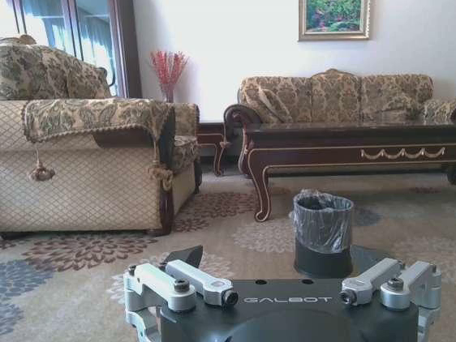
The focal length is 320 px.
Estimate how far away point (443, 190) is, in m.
2.277
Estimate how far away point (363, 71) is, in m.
3.578
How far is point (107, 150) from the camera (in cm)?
143.7
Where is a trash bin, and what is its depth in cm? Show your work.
Position in the image: (321, 215)
Edge pixels: (296, 233), (351, 234)
Size in the image = √((351 - 296)² + (234 - 233)²) = 55 px
True size ≈ 19.5 cm
Distance from the camera = focal length × true size / size in the image = 320 × 19.5 / 55 = 113.5 cm
